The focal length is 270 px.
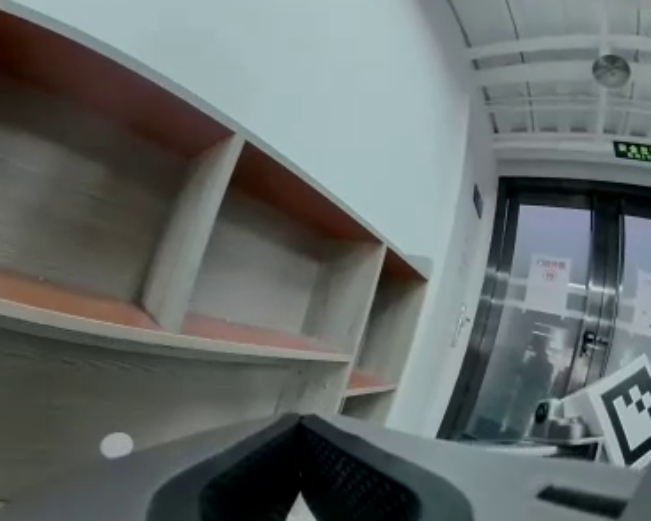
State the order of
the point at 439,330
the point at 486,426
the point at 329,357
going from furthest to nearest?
the point at 486,426 → the point at 439,330 → the point at 329,357

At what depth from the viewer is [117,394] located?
0.883 ft

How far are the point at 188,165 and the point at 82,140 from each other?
134 mm

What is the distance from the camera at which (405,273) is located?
655 mm

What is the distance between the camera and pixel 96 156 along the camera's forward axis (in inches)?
9.40

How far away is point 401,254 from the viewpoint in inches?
21.28

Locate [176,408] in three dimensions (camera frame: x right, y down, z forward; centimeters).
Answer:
(-22.7, 22.6, 33.4)

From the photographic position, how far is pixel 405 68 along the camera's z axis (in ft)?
2.456

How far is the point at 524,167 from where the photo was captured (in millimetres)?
2039

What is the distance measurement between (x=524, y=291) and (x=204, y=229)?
2458mm

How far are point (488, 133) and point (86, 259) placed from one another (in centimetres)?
240.0

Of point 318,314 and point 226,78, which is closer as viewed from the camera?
point 226,78

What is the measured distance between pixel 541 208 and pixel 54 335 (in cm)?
289.6

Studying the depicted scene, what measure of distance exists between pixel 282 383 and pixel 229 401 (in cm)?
12.2

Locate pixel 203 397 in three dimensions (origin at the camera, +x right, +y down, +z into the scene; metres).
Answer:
(-0.196, 0.221, 0.369)

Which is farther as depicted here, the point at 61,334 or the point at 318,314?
the point at 318,314

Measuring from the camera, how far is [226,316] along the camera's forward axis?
0.396 meters

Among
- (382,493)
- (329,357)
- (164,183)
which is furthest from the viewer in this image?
(329,357)

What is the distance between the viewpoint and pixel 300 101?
456 mm

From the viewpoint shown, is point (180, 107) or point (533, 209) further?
point (533, 209)

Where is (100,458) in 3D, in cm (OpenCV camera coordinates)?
(-31.8, 27.6, 24.0)

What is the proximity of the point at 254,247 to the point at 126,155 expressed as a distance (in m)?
0.228

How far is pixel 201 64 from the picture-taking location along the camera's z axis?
0.313 meters
